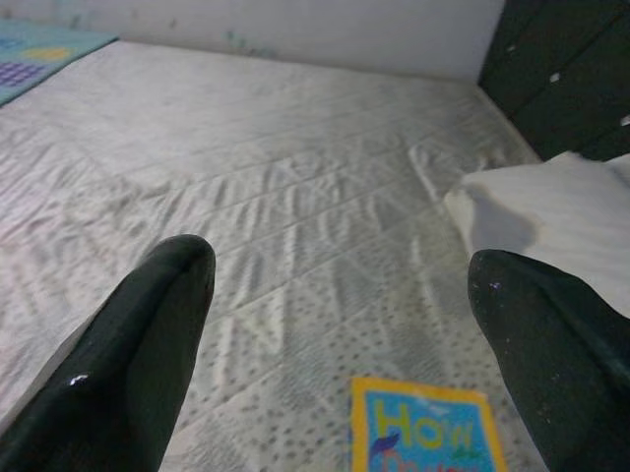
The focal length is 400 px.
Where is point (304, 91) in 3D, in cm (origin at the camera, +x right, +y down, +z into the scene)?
(-4.0, -40.0, 111.6)

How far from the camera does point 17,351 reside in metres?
0.44

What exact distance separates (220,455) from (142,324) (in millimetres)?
380

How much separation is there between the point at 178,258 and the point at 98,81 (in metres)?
1.16

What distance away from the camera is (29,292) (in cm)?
50.2

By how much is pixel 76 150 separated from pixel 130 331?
2.780ft

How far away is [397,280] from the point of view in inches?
23.33

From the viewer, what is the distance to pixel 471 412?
44.5 cm

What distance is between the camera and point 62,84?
0.99 m

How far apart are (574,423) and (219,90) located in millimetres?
1115

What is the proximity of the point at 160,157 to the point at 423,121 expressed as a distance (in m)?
0.66

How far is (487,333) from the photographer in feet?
0.31

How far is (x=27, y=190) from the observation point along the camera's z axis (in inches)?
25.95

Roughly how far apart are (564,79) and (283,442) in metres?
0.94

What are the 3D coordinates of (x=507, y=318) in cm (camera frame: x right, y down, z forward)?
(4.0, 1.7, 8.4)

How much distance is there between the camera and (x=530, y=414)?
7.6cm

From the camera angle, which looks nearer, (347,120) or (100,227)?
(100,227)

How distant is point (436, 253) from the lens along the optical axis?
65.5 cm

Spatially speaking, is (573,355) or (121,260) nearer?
(573,355)

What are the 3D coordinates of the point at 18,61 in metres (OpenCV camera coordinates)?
(-0.789, -0.456, 1.051)

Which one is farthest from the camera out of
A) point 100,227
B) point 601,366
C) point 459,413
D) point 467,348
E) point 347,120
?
point 347,120

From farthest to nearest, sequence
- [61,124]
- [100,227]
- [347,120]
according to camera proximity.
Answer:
1. [347,120]
2. [61,124]
3. [100,227]
